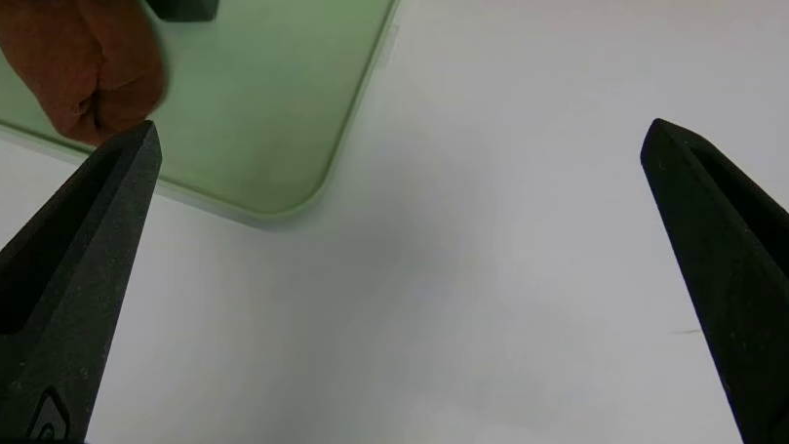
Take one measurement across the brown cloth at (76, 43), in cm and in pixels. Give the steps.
Real size ≈ 7.2 cm
Endpoints: (18, 75), (141, 8)
Apparent size = sqrt((141 - 18)^2 + (75 - 8)^2) = 140 px
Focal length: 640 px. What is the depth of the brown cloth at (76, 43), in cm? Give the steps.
Distance from the camera = focal length * real size / apparent size = 640 * 7.2 / 140 = 32.9 cm
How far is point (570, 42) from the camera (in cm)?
36.5
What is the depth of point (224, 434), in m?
0.313
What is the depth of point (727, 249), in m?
0.087
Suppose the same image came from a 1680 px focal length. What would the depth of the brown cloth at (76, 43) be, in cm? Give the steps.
Distance from the camera = focal length * real size / apparent size = 1680 * 7.2 / 140 = 86.4 cm
